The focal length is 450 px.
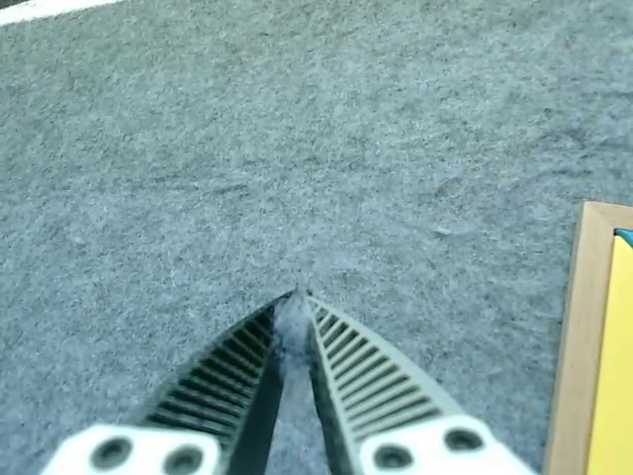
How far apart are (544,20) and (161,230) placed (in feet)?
0.673

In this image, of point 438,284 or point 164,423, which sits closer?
point 164,423

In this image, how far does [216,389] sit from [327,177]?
127 millimetres

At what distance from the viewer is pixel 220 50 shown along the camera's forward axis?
25.8 cm

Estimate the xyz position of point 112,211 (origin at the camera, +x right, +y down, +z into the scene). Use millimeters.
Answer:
(-106, -13, 234)

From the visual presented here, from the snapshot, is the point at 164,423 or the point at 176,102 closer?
the point at 164,423

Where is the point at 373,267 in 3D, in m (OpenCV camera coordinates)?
(0.023, 0.012, 0.181)

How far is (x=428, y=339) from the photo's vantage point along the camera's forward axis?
0.540 ft

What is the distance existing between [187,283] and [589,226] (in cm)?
16.3

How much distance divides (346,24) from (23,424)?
0.247m

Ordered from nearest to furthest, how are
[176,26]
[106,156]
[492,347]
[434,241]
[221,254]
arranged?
[492,347]
[434,241]
[221,254]
[106,156]
[176,26]

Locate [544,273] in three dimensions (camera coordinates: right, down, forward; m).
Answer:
(0.083, 0.013, 0.163)

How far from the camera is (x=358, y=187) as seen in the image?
7.77 inches

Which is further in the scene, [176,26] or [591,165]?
[176,26]

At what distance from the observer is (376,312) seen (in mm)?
174

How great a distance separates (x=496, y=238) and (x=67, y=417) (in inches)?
7.57

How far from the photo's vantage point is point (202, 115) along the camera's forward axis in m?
0.242

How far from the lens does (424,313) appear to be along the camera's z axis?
169mm

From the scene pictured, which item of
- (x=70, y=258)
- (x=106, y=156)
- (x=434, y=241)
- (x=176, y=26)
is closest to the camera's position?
(x=434, y=241)

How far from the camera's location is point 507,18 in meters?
0.212

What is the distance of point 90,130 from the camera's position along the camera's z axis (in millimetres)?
264

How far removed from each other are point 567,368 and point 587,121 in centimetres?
10.1

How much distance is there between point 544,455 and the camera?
0.141 metres
